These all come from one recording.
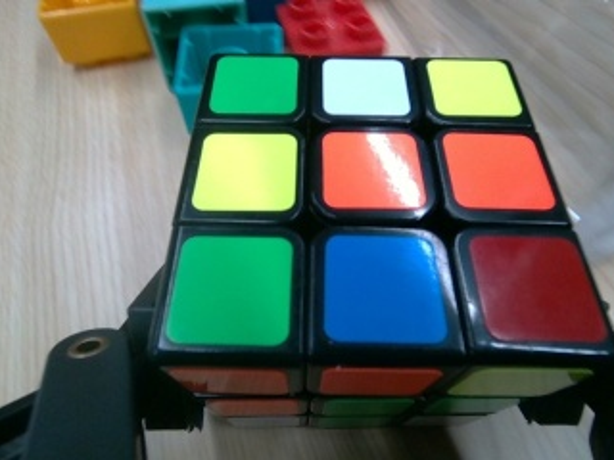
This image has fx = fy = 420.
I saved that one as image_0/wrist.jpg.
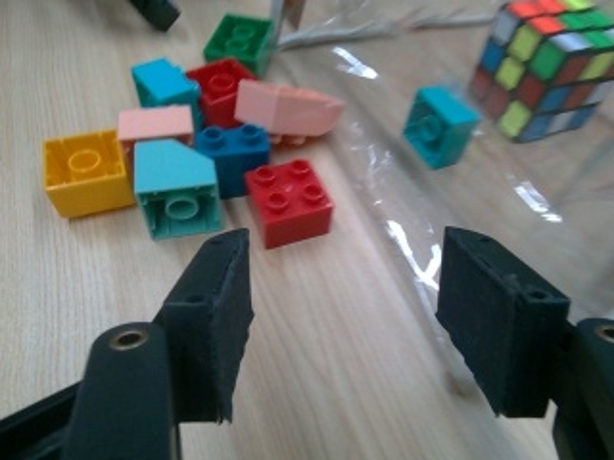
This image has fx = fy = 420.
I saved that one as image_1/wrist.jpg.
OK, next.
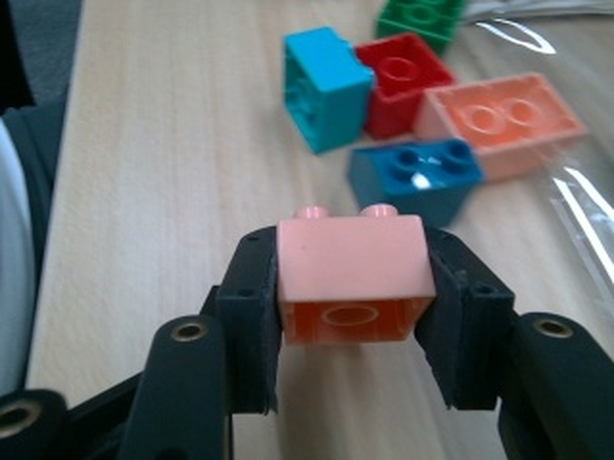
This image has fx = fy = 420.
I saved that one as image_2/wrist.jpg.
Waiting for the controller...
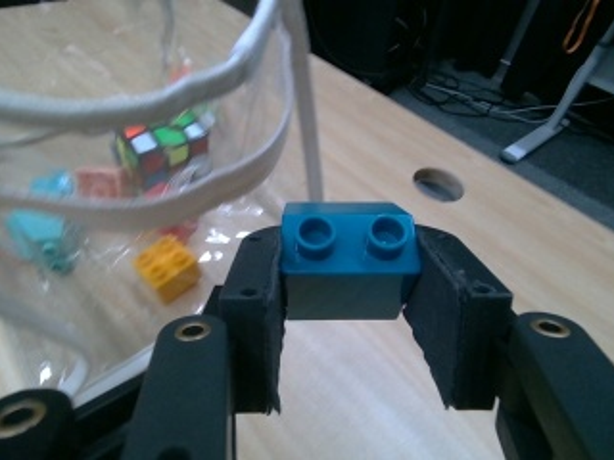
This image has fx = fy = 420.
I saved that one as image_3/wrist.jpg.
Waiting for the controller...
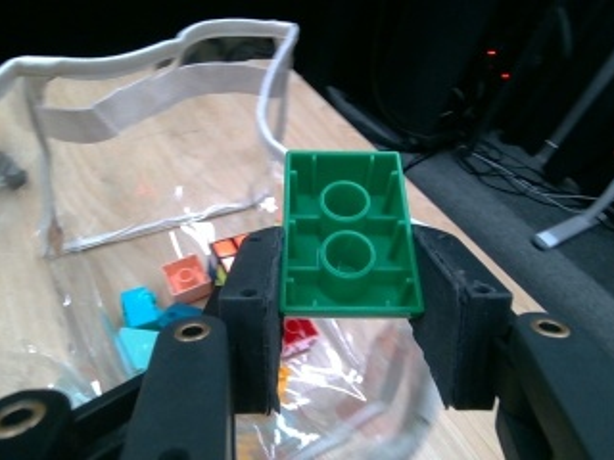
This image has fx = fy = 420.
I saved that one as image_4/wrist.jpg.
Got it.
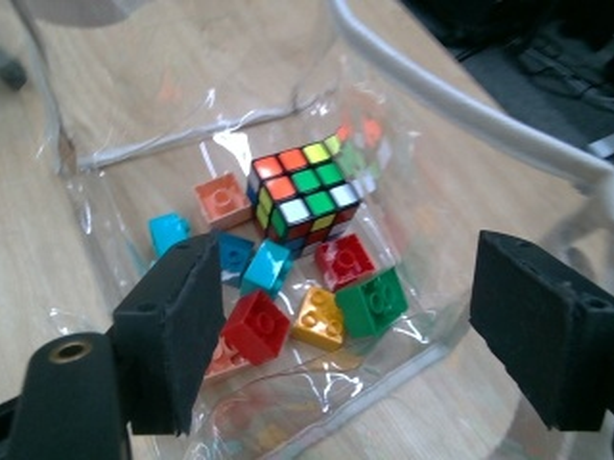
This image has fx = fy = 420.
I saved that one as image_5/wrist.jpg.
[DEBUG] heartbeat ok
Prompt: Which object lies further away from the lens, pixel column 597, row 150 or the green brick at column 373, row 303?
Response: pixel column 597, row 150

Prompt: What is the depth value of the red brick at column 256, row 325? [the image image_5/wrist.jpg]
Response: about 24.4 cm

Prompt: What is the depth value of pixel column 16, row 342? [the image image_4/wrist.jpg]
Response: about 29.9 cm

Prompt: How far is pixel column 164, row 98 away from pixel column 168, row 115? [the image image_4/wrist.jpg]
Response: about 25.1 cm

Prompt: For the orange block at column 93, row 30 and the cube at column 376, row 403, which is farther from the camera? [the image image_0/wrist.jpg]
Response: the orange block

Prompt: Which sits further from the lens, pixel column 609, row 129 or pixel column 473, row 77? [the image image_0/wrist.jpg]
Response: pixel column 609, row 129

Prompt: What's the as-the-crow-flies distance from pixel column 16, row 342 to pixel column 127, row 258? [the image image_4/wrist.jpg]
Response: about 10.3 cm

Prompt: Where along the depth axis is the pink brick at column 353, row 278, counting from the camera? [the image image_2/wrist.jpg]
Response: about 8.5 cm

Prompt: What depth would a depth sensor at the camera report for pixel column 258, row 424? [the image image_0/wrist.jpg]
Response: about 8.2 cm

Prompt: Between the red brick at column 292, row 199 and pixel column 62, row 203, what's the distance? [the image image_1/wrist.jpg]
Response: about 9.7 cm

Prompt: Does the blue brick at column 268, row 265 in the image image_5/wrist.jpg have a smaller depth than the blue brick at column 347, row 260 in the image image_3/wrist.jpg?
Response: nope

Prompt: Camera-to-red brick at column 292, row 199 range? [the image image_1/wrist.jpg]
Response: about 18.1 cm

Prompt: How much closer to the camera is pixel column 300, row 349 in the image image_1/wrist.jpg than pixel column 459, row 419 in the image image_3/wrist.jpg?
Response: 8.3 cm

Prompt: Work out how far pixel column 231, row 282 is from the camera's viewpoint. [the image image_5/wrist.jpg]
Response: about 27.0 cm

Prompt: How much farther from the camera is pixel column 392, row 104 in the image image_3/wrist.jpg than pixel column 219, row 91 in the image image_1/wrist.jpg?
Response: 27.0 cm

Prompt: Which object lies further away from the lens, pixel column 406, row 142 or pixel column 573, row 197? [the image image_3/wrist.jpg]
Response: pixel column 573, row 197

